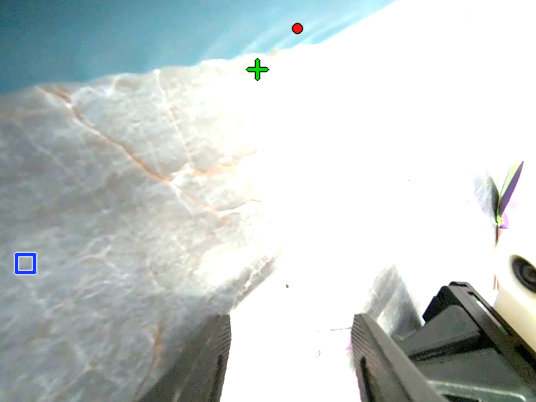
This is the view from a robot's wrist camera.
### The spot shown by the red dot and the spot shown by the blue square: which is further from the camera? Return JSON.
{"value": "spot shown by the red dot"}

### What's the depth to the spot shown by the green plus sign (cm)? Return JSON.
{"value_cm": 10}

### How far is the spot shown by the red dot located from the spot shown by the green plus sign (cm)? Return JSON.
{"value_cm": 4}

